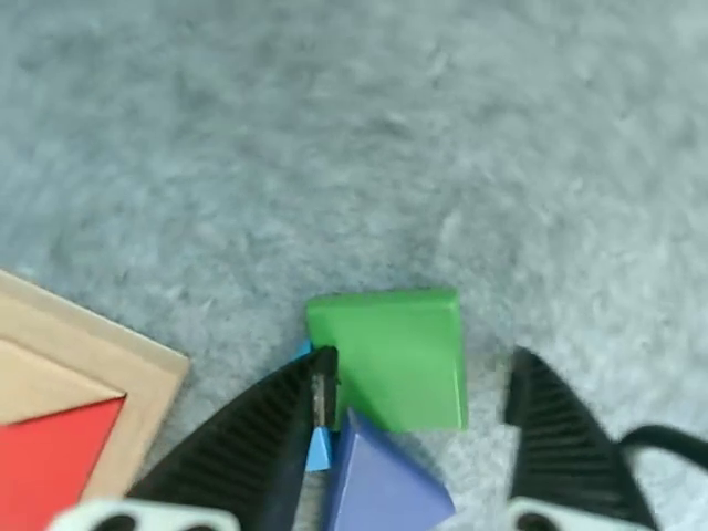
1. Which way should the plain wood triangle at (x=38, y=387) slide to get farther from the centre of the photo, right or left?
left
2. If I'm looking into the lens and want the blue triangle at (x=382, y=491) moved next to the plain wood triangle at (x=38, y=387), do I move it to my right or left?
right
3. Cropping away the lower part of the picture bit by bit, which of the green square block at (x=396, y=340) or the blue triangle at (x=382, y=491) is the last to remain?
the green square block
